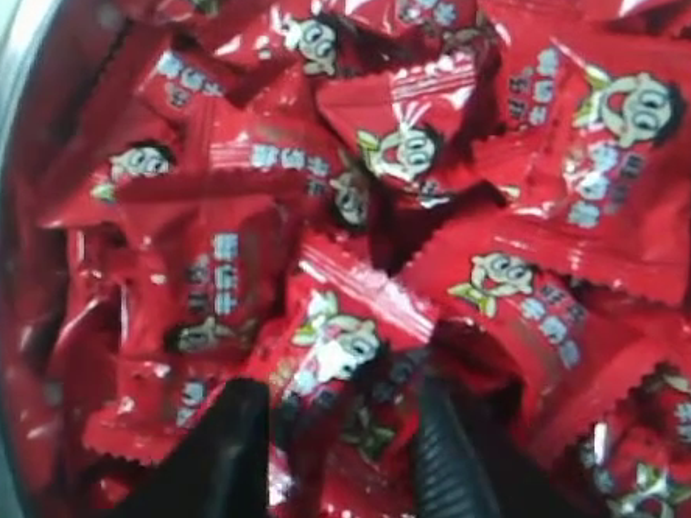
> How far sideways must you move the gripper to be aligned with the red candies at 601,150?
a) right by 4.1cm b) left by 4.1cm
a
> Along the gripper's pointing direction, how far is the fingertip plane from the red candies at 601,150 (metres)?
0.017m.
